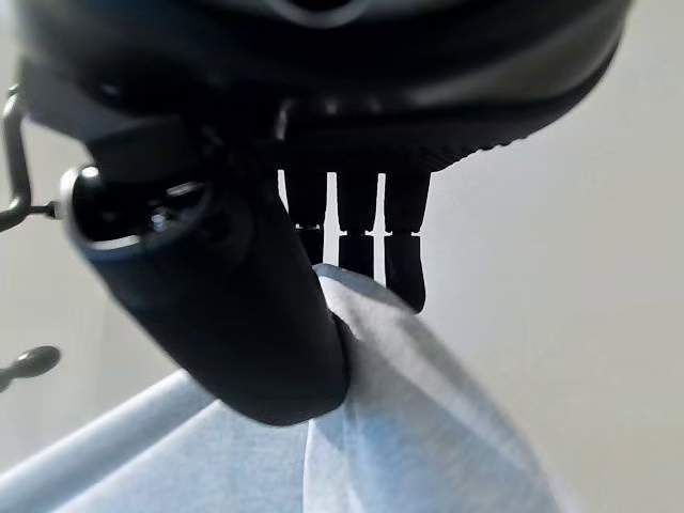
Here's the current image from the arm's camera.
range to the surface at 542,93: 0.07 m.
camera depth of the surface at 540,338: 0.38 m.
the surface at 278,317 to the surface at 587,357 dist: 0.42 m.
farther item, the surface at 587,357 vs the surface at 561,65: The surface at 587,357.
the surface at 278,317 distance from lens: 0.07 m.
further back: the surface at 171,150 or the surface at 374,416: The surface at 374,416.
